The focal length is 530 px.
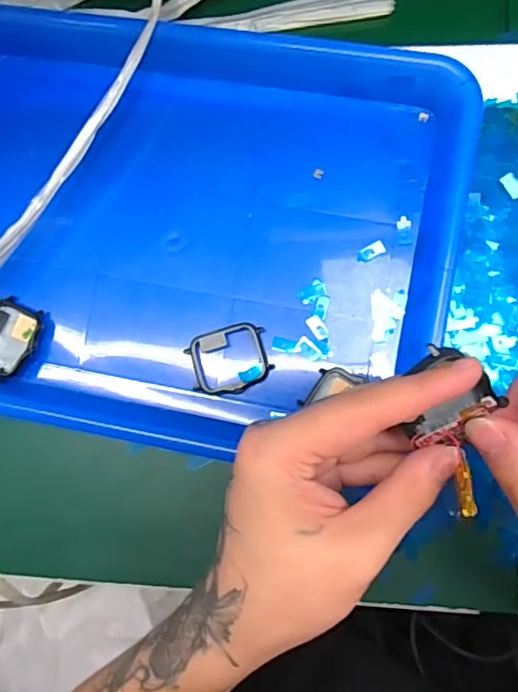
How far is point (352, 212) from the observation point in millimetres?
326

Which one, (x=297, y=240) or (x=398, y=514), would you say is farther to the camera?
(x=297, y=240)

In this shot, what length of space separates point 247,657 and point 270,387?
15.4 centimetres

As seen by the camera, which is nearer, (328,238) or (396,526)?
(396,526)

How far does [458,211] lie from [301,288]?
0.322ft

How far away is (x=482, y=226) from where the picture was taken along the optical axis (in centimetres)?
32.2

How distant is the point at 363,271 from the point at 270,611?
20.1cm

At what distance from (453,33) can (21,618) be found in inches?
38.62

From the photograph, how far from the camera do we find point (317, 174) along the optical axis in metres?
0.33

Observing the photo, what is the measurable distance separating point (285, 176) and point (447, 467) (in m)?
0.20

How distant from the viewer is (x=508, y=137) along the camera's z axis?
12.81 inches

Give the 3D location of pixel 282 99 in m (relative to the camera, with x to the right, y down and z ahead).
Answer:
(0.015, -0.153, 0.330)

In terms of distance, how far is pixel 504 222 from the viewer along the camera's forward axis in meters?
0.32

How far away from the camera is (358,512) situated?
0.660ft

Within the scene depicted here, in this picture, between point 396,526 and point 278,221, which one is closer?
point 396,526

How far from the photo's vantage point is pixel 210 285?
0.33 m

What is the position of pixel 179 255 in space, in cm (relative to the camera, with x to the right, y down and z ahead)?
(-5.0, -5.7, 33.1)

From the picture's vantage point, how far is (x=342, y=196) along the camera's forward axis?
0.33 m

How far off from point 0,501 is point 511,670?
0.37m

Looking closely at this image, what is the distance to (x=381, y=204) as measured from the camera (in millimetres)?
324

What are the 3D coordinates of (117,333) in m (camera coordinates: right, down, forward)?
(-0.088, -0.008, 0.332)
